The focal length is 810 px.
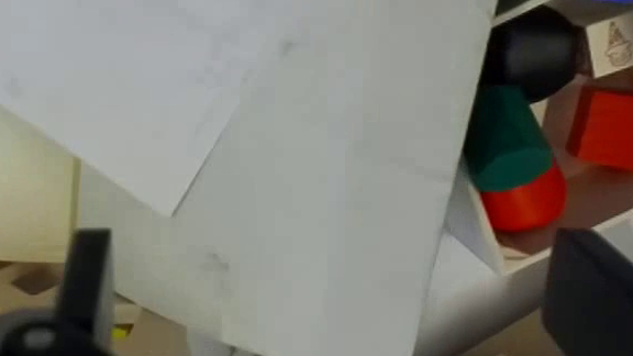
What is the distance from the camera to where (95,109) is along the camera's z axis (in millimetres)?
345

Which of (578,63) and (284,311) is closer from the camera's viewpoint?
(284,311)

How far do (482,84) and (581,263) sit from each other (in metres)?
0.302

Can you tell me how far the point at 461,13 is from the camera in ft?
1.111

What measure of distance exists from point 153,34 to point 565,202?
0.854 ft

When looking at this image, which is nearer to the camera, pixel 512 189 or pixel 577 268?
pixel 577 268

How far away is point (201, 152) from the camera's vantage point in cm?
35.2

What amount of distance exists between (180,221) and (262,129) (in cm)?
5.8

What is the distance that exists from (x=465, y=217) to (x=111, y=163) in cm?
20.9

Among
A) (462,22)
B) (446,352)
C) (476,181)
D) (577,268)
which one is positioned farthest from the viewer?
(446,352)

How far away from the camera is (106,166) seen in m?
0.350

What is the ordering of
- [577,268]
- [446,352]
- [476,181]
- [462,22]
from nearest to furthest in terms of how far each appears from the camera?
[577,268], [462,22], [476,181], [446,352]

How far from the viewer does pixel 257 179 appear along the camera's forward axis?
0.356 m

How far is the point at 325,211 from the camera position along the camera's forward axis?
359 mm

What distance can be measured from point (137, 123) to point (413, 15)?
12.4cm

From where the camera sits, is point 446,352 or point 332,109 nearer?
point 332,109

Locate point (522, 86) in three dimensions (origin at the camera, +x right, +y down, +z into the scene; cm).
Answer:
(10.5, -4.8, 44.4)

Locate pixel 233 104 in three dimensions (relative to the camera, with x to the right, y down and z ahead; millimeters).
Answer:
(-36, -32, 347)

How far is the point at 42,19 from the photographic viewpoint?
0.338 m

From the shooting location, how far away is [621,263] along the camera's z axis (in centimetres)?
15.0

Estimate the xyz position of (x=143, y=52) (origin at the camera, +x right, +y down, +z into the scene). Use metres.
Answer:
(-0.075, -0.055, 0.342)

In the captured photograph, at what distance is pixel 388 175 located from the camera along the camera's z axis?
354mm

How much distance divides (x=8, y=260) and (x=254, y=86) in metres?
0.160
